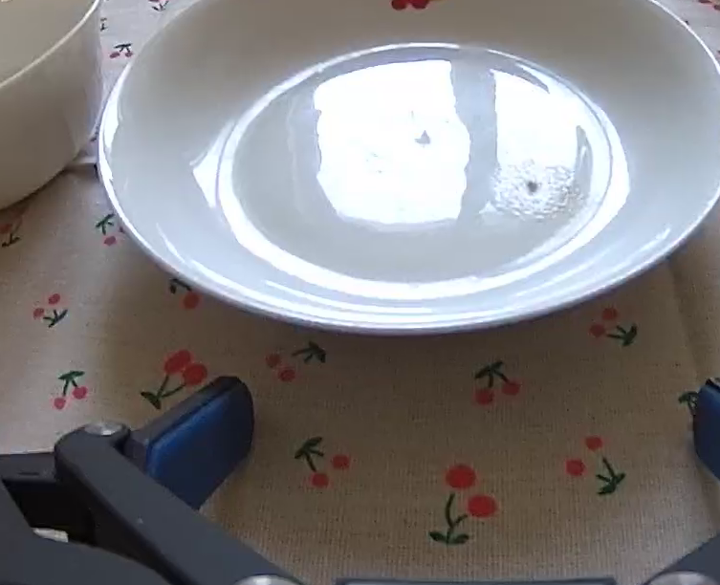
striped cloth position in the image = Not found
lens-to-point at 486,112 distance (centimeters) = 23
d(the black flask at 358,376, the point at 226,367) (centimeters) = Not in this picture
